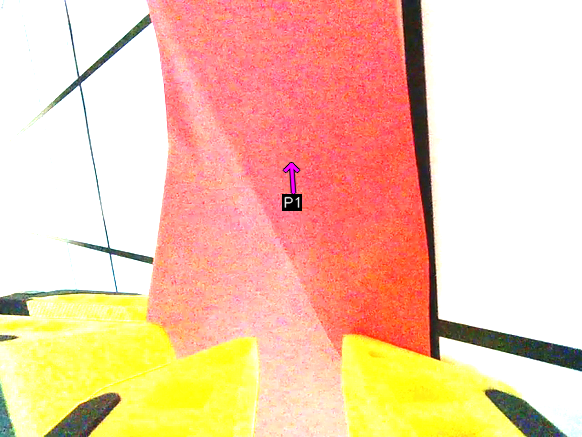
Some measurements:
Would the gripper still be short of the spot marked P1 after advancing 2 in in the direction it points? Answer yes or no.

No.

